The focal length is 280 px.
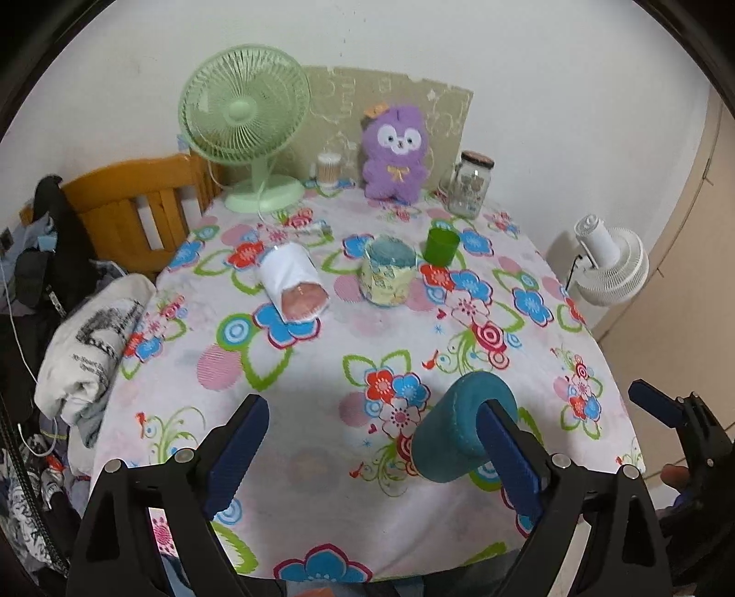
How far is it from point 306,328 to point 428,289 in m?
0.180

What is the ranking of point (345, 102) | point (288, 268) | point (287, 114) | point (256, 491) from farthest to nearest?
point (345, 102)
point (287, 114)
point (288, 268)
point (256, 491)

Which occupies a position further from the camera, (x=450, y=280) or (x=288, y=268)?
(x=450, y=280)

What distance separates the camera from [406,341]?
328mm

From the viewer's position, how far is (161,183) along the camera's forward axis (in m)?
0.495

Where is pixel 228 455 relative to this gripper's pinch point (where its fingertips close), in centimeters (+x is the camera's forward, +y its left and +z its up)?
(-5.5, 4.5, -0.9)

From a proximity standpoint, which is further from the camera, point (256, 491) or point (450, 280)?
point (450, 280)

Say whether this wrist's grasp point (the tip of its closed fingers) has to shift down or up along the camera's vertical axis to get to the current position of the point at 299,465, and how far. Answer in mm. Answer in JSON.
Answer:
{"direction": "down", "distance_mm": 94}

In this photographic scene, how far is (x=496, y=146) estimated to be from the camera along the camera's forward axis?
0.559m

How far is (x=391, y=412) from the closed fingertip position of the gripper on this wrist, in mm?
150

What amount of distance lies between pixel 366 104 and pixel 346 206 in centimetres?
24.9

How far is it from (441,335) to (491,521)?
0.223 m

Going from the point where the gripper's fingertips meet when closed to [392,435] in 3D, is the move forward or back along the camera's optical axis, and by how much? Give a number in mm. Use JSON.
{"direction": "forward", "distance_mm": 122}

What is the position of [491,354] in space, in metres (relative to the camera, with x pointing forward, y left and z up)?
(0.329, -0.152, -0.042)

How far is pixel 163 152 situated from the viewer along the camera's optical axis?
456 millimetres

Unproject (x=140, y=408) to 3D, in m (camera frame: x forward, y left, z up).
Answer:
(0.220, 0.250, -0.096)

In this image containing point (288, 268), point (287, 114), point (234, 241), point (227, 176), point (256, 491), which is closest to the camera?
point (256, 491)

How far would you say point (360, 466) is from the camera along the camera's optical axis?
0.752 feet

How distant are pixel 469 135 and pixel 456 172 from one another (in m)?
0.151

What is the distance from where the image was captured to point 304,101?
0.335 meters

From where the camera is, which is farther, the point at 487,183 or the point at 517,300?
the point at 487,183

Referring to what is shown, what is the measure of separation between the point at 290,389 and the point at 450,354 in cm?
18.4

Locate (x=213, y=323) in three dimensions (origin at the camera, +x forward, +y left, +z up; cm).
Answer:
(31.0, 19.2, -0.4)

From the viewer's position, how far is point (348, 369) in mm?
295

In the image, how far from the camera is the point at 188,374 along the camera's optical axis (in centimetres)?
26.0

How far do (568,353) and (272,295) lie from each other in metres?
0.415

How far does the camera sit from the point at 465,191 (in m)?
0.520
